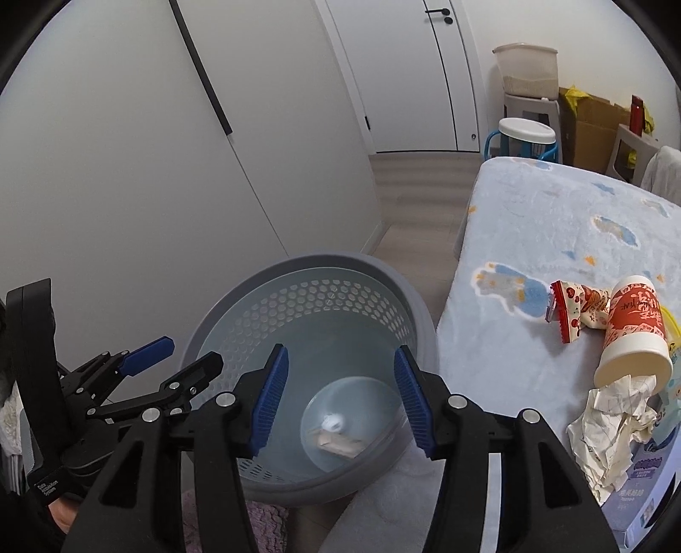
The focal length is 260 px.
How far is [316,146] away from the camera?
0.651 m

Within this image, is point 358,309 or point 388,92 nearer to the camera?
point 358,309

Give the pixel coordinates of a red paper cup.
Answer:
(634, 336)

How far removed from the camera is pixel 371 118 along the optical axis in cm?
160.7

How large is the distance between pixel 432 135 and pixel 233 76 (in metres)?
1.535

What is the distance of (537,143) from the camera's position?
2.204 feet

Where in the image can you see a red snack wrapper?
(575, 306)

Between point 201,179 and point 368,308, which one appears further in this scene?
point 201,179

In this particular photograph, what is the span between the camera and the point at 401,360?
0.109 metres

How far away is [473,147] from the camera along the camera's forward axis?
1.419 metres

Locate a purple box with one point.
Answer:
[639,489]

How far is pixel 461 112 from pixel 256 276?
169.4cm

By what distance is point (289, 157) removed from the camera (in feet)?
1.890

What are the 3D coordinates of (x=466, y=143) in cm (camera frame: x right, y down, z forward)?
(84.4, -94.8, 142.8)

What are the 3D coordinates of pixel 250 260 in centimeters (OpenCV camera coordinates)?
(-19.7, -5.2, 54.4)

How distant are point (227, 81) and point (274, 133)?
177 mm

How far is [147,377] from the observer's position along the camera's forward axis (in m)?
0.356

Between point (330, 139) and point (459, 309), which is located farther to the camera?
point (330, 139)

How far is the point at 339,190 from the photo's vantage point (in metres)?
0.784

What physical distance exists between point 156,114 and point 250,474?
0.519 metres
